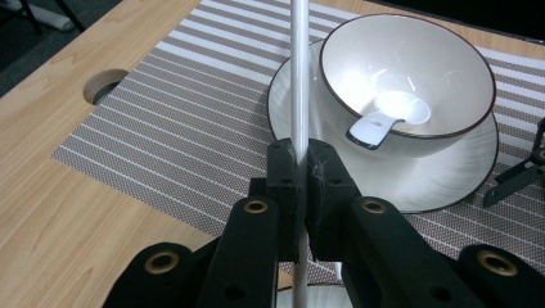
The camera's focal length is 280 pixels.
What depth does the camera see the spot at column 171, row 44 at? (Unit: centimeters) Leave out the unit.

31

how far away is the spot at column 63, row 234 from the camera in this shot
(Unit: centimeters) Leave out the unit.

20

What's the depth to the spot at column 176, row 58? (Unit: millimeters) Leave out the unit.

296

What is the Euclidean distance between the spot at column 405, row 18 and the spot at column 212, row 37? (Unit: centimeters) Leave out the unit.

20

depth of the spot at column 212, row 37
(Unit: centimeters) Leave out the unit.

31

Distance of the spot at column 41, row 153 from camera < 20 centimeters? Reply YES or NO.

NO

